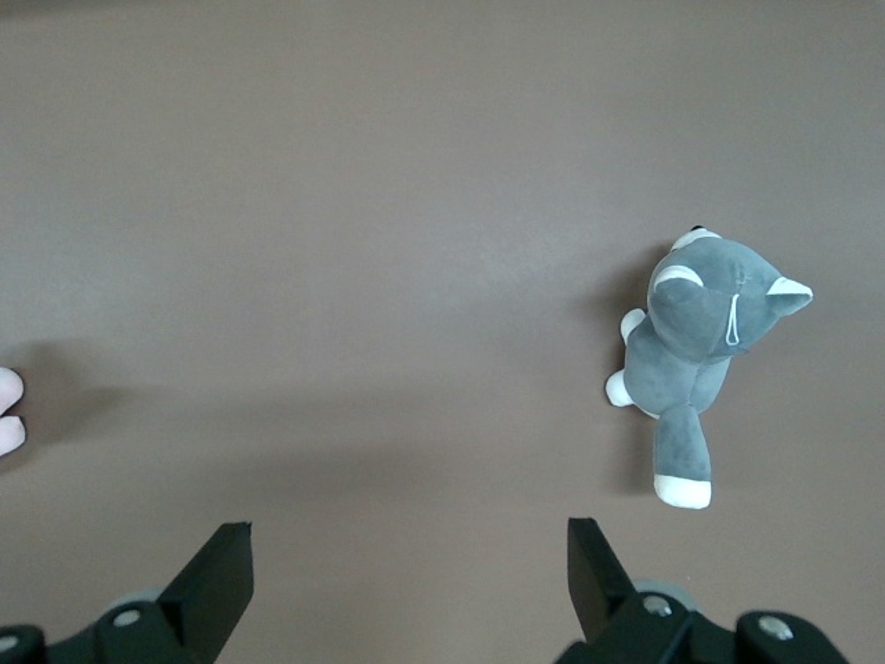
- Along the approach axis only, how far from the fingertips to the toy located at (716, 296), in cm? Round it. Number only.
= 31
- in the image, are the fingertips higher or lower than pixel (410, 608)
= higher
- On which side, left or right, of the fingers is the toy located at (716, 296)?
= right
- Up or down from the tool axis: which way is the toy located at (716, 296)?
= up
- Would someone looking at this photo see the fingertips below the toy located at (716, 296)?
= yes
